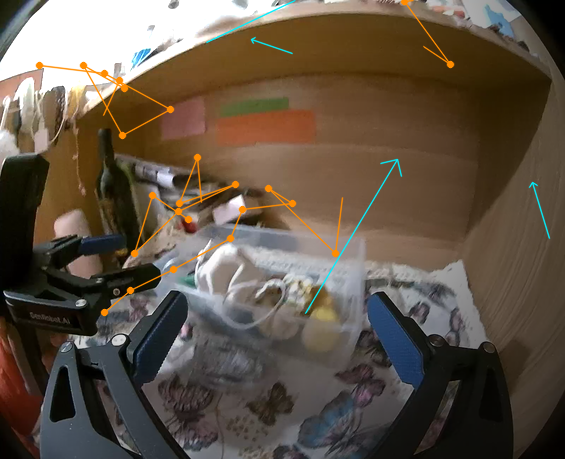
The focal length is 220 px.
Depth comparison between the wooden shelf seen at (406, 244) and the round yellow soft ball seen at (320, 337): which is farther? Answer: wooden shelf
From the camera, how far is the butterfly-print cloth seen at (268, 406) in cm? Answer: 14.7
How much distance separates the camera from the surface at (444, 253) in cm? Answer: 33.2
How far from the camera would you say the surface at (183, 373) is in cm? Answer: 16.9
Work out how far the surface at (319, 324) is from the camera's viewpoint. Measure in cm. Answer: 16.0
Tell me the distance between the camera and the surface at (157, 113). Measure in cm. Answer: 41.0
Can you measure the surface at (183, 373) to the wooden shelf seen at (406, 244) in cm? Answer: 40.1
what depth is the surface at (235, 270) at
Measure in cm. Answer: 20.7
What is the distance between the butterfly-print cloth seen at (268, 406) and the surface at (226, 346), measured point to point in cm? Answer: 7.6
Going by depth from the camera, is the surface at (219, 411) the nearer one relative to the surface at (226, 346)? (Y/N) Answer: Y.
